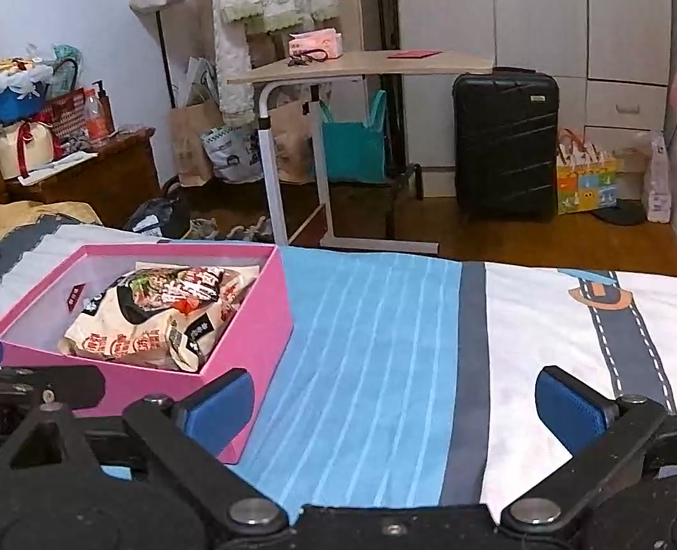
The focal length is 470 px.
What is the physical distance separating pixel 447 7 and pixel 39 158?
142.4 cm

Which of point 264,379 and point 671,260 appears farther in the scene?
point 671,260

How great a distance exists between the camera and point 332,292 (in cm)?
60.2

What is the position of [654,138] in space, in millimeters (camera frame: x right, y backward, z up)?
(1163, -1432, 510)

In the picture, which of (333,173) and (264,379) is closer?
(264,379)

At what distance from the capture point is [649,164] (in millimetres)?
1488

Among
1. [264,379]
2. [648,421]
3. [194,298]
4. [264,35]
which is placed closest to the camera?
[648,421]

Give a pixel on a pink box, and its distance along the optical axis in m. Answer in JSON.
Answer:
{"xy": [265, 328], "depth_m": 0.466}

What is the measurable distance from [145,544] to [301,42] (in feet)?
4.096

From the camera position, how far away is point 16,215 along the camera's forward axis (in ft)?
3.265

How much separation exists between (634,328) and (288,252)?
19.07 inches

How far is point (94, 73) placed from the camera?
1.480 metres

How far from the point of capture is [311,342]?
1.725 feet

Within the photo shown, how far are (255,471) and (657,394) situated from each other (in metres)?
0.375

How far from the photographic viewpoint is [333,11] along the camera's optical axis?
157.9 centimetres

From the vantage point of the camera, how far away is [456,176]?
164.0cm

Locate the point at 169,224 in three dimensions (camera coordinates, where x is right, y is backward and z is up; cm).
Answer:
(-47.1, -126.1, 13.7)

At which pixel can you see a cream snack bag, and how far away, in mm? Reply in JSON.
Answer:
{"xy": [156, 322], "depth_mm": 376}

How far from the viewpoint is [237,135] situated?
1.724 metres
